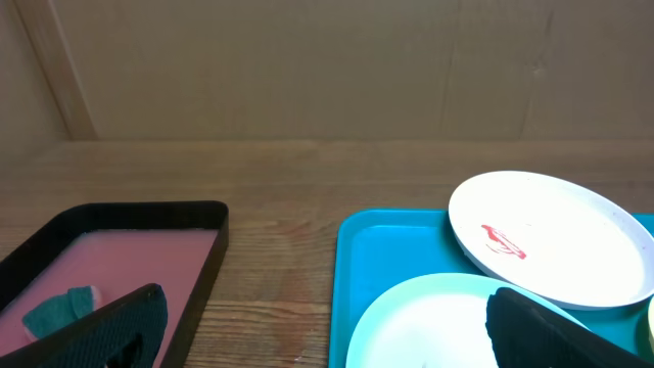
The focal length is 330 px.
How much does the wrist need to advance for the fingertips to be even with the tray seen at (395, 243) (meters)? Approx. 0.221 metres
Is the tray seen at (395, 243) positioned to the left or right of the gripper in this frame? Right
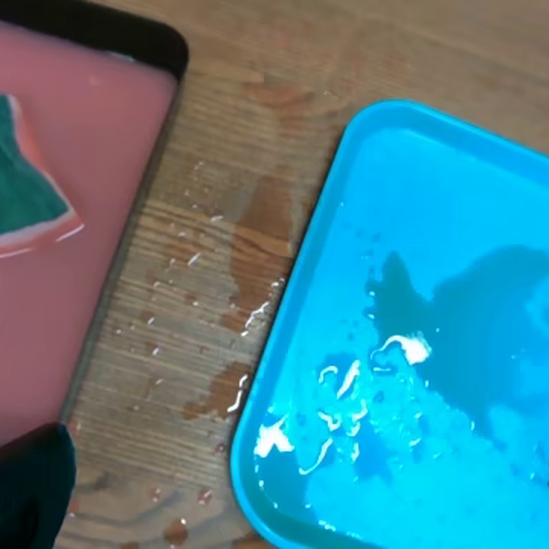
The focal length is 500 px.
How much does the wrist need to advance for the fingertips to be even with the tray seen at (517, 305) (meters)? Approx. 0.222 metres
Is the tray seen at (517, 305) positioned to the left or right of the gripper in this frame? Right
